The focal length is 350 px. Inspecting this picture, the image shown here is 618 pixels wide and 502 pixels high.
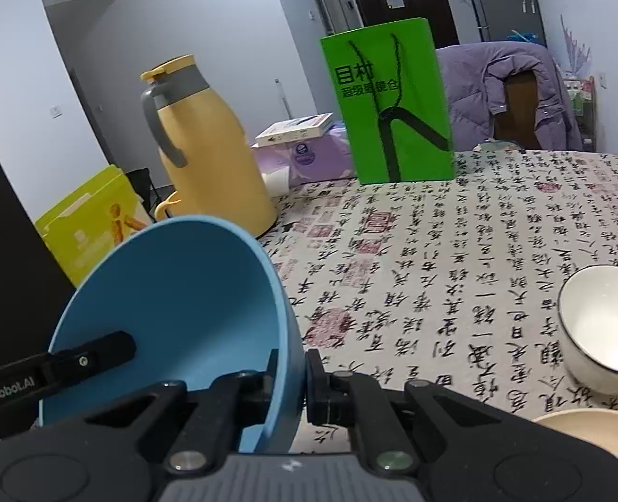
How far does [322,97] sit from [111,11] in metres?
2.573

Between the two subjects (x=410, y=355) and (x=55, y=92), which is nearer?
(x=410, y=355)

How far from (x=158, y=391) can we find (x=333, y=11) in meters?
4.541

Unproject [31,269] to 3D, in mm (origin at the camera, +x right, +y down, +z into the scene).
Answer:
(-394, 19, 387)

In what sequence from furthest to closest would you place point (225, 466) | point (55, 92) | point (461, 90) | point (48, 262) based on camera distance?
1. point (55, 92)
2. point (461, 90)
3. point (48, 262)
4. point (225, 466)

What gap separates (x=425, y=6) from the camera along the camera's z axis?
3.640 meters

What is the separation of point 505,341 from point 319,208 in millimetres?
398

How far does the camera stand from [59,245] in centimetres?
44.3

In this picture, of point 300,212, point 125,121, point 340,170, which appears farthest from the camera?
point 125,121

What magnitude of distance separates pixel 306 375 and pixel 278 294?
0.098 feet

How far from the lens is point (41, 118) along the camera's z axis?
1.947 meters

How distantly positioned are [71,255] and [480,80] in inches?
49.70

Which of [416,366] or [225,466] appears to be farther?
[416,366]

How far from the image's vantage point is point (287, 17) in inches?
95.96

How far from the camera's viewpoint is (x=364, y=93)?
0.549 metres

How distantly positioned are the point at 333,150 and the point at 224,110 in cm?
23.4

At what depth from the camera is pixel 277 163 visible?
709 millimetres

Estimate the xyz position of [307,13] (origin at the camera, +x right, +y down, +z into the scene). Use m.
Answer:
(0.012, -2.240, 2.759)

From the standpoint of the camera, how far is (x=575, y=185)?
45.2 cm

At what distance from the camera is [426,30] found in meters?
0.452

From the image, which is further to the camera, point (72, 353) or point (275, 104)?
point (275, 104)

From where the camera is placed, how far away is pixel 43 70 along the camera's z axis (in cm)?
189.0

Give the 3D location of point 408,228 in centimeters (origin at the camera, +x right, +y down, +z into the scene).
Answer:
(14.1, -3.3, 48.4)
